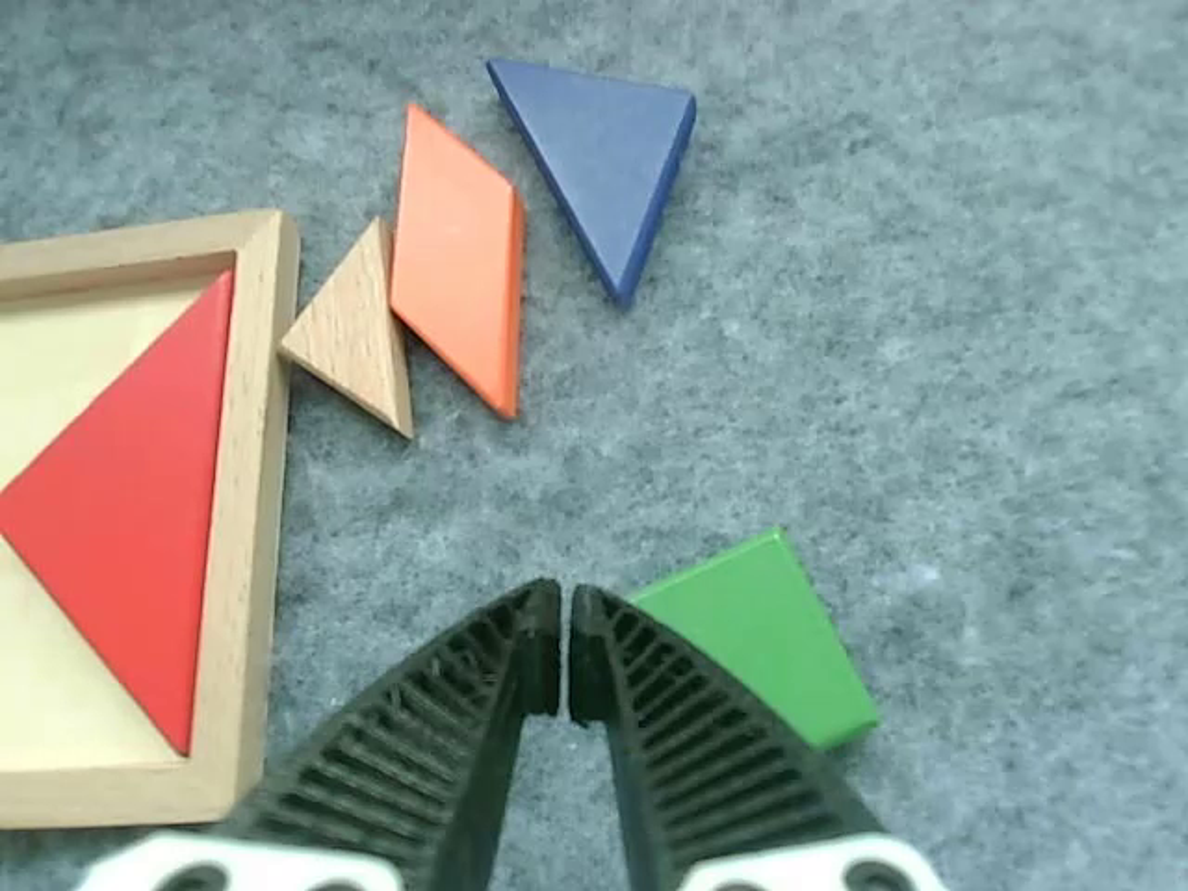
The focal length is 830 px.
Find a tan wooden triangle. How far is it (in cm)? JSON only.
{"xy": [353, 335], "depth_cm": 16.5}
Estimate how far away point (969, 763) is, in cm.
13.5
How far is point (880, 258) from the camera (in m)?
0.164
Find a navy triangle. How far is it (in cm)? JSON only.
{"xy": [604, 149], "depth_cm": 16.8}
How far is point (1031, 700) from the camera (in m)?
0.137
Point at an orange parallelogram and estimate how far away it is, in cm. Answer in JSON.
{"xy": [457, 251], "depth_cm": 16.8}
